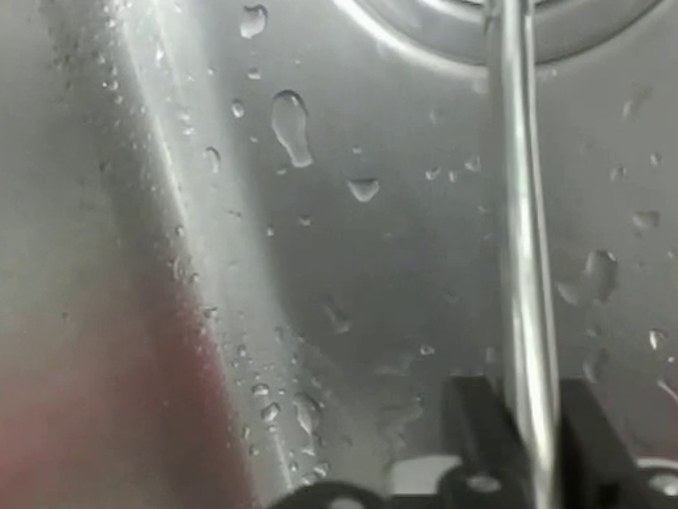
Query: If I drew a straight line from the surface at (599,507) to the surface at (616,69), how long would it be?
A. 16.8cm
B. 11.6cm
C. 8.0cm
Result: A
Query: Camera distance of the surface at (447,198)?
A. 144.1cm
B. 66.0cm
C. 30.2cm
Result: C
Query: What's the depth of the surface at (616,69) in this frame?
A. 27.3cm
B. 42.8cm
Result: A
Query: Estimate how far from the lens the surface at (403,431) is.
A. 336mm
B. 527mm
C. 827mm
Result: A
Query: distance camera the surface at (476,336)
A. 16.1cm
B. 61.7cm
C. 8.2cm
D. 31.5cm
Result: D
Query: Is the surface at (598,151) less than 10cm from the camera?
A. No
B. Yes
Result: A
